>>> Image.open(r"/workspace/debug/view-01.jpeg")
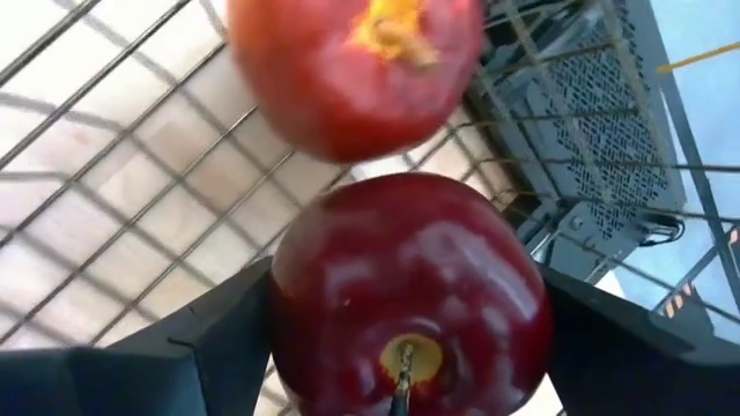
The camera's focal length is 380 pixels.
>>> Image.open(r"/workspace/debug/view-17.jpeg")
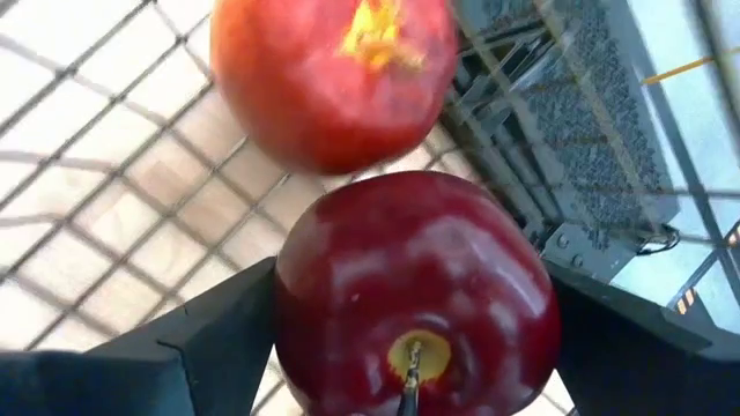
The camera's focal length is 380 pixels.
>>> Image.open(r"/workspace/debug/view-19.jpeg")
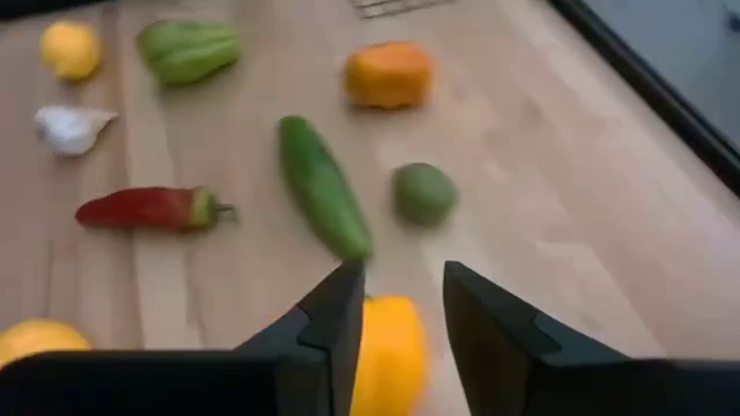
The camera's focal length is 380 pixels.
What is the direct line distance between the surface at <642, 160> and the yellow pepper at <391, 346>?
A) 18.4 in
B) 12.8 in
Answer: B
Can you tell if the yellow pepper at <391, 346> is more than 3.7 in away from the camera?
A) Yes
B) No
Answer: A
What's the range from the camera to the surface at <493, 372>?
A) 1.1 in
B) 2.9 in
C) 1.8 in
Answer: B
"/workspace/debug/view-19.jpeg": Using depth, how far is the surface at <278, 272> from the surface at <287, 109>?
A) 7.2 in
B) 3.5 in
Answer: A
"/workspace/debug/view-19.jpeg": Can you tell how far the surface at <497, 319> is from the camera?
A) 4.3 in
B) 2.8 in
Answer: B
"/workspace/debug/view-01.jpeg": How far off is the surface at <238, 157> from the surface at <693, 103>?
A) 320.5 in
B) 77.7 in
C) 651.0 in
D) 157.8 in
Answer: B
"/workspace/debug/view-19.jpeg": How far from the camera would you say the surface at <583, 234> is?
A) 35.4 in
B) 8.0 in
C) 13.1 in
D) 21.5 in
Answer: C
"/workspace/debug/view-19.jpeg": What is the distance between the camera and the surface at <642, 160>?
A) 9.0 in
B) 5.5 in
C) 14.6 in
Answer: C
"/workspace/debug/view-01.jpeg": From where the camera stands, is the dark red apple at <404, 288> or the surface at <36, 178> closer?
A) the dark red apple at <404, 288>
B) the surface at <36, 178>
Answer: A
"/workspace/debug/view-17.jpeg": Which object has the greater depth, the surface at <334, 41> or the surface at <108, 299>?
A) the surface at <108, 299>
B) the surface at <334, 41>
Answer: A
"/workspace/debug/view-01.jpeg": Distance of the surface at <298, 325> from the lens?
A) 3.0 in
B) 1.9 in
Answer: A
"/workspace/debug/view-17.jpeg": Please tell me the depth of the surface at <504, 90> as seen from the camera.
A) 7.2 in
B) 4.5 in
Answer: A
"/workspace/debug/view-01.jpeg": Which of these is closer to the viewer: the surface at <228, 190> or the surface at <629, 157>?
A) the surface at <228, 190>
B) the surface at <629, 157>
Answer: A
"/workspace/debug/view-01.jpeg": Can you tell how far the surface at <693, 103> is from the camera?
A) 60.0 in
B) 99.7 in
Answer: A
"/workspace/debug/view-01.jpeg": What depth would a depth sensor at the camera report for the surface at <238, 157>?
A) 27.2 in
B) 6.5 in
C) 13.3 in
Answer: B
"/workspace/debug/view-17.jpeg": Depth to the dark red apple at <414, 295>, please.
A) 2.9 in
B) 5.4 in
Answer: A
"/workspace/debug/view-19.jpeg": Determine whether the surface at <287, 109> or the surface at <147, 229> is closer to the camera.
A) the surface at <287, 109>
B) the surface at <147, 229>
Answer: B
